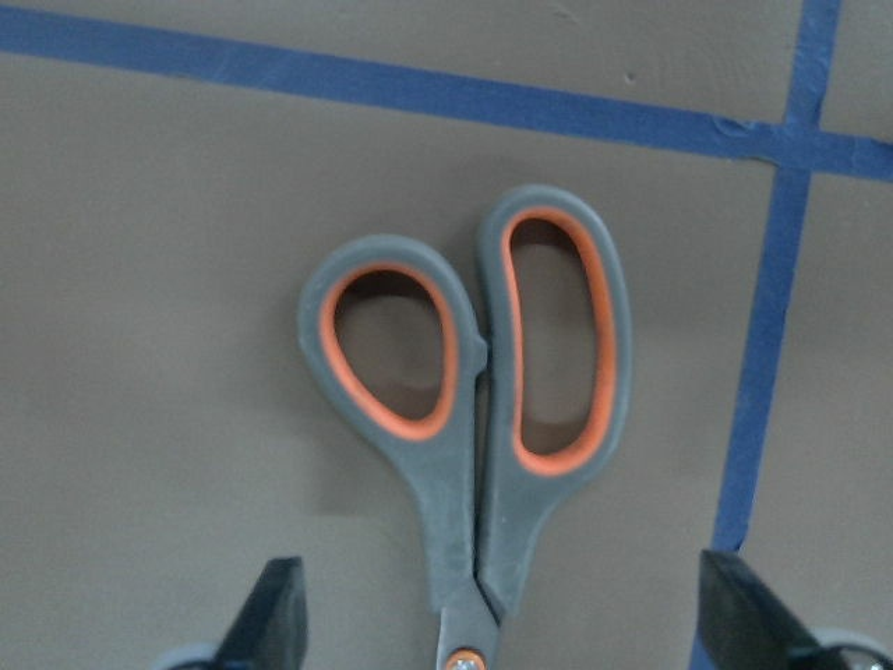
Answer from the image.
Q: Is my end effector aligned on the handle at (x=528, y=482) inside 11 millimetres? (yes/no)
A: No
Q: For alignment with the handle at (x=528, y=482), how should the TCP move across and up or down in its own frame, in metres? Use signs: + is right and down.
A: 0.008, -0.021
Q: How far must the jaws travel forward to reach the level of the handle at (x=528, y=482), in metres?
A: 0.006
